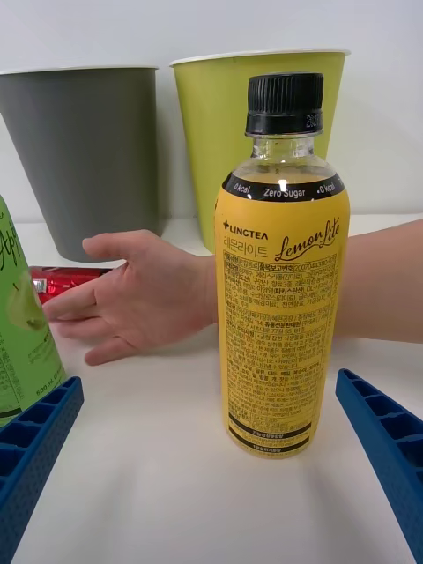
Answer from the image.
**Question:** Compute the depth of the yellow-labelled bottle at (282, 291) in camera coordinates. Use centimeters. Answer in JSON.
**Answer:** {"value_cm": 15.0}

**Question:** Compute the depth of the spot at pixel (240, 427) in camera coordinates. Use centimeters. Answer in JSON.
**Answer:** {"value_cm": 21.1}

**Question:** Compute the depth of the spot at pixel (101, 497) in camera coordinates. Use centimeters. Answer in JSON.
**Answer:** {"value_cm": 20.3}

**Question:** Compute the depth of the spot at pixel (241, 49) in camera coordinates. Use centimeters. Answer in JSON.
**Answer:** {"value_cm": 46.4}

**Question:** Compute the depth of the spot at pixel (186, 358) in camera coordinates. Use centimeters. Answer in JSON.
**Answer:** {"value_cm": 30.3}

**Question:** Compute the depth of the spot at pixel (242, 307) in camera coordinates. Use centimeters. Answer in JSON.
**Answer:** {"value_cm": 16.2}

